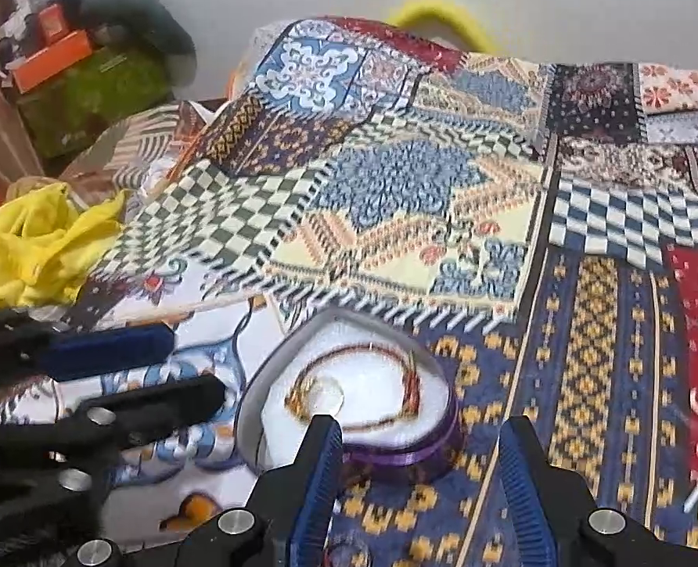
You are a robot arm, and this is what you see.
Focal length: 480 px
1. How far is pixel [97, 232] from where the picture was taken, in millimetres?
Depth: 593 millimetres.
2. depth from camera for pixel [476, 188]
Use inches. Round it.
It's 13 inches away.
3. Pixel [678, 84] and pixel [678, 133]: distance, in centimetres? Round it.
Approximately 9 centimetres.
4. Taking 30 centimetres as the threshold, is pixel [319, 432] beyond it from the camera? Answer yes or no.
no
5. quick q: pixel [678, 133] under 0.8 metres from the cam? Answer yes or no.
yes
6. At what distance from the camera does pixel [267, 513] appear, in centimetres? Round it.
8 centimetres.
